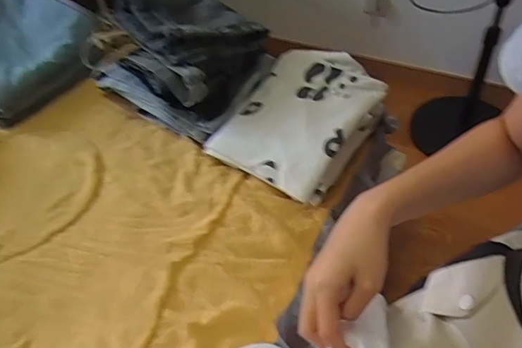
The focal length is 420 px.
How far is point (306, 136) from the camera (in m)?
0.679
